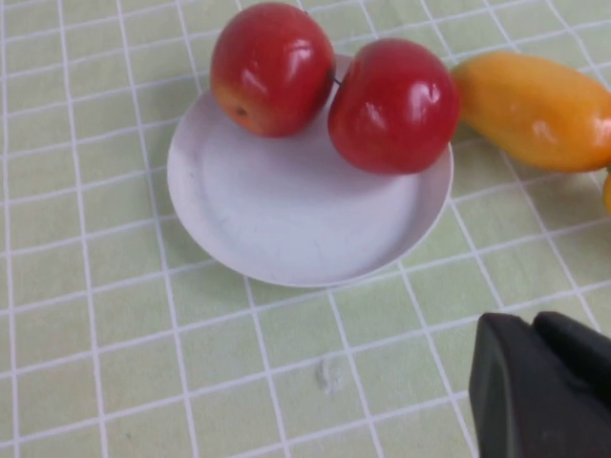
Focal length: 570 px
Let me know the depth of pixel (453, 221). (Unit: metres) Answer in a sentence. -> The distance between the lens and pixel (453, 221) is 0.373 metres.
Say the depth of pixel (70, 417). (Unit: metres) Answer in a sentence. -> Seen from the camera, pixel (70, 417) lies at a depth of 0.327 metres.
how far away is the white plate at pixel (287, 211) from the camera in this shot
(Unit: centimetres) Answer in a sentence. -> Along the camera's viewing axis, the white plate at pixel (287, 211) is 38.1 centimetres out.
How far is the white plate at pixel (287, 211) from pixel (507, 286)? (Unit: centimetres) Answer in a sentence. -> The distance from the white plate at pixel (287, 211) to pixel (507, 286) is 14.5 centimetres.
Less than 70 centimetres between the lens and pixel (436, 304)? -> Yes
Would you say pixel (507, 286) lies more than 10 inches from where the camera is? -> Yes
